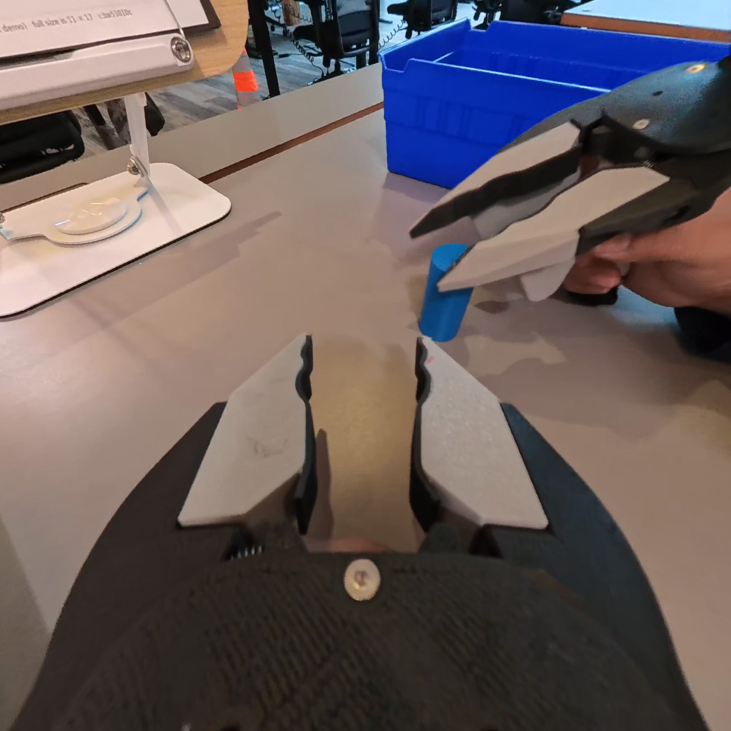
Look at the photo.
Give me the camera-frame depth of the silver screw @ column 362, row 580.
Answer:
about 5.3 centimetres
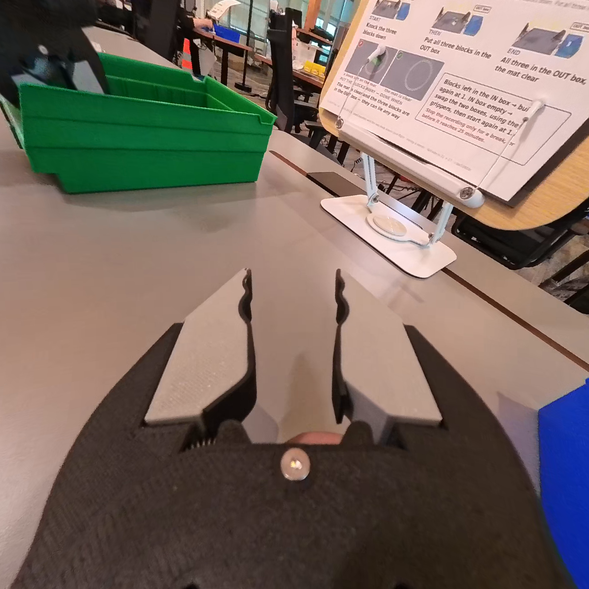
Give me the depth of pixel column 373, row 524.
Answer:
about 4.2 centimetres
